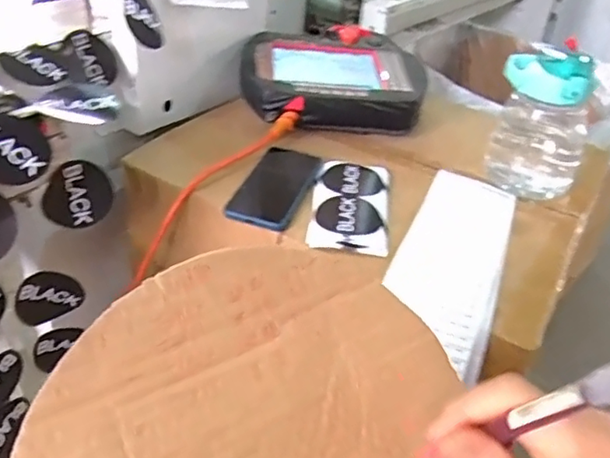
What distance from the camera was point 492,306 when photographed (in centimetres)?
58.7

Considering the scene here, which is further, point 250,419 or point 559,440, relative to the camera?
point 250,419

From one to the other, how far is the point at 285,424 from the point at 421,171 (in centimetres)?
56.8

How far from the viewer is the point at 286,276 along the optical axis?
1.016 feet

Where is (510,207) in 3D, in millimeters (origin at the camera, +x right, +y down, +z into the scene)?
(263, -27, 743)

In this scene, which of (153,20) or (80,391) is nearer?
(80,391)

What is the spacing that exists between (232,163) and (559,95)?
41.1cm

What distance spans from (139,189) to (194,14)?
0.27 metres

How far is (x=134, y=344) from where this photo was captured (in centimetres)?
26.4

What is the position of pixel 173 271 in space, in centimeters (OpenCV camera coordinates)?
(-6.4, 2.1, 28.2)

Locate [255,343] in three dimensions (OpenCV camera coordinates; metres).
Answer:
(-0.025, 0.058, 0.293)

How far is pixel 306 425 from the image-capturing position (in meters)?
0.29

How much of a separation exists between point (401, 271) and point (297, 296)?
0.33m

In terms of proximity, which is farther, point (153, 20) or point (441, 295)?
point (153, 20)

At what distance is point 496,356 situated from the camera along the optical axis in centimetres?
57.1

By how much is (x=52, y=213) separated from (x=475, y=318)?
1.493 feet

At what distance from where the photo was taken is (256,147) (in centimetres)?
78.6

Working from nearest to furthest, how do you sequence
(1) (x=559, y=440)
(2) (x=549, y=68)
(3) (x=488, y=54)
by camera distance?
(1) (x=559, y=440)
(2) (x=549, y=68)
(3) (x=488, y=54)

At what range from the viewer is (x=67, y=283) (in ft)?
2.16

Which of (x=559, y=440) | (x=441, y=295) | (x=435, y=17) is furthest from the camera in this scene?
(x=435, y=17)

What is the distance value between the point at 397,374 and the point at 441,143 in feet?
1.92

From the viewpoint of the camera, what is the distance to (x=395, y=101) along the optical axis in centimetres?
82.3

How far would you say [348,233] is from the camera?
645 millimetres
